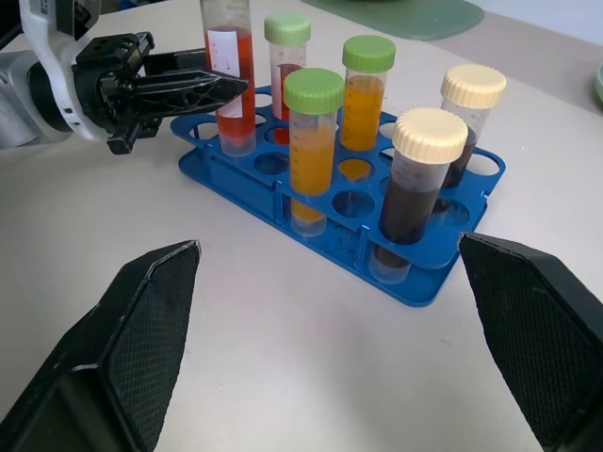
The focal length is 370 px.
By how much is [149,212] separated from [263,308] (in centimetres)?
13.0

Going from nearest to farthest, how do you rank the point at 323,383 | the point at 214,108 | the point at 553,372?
the point at 553,372 → the point at 323,383 → the point at 214,108

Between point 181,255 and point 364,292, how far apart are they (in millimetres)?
178

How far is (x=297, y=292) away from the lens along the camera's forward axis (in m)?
0.247

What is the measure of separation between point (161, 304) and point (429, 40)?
569 mm

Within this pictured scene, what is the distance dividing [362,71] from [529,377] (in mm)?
213

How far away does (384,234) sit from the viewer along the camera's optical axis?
0.224 meters

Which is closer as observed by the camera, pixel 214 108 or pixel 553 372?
pixel 553 372

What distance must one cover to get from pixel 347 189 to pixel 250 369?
0.130 metres

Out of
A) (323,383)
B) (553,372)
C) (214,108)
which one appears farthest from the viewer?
(214,108)

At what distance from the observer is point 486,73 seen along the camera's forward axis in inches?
8.34

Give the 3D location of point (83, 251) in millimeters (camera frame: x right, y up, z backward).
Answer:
(-156, -19, -269)

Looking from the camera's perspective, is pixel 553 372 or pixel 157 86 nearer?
pixel 553 372

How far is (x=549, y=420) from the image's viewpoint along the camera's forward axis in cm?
6.6

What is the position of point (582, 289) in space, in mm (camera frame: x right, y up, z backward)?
(52, -12, -67)

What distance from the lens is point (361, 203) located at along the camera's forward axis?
0.254m

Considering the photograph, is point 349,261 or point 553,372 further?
point 349,261

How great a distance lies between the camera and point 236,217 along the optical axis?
294 mm

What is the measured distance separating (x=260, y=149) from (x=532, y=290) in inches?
9.25

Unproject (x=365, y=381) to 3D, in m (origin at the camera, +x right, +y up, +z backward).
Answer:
(0.038, -0.087, -0.206)

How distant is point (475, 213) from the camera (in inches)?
9.43

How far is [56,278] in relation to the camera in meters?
0.254

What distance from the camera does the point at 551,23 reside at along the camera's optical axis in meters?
0.548
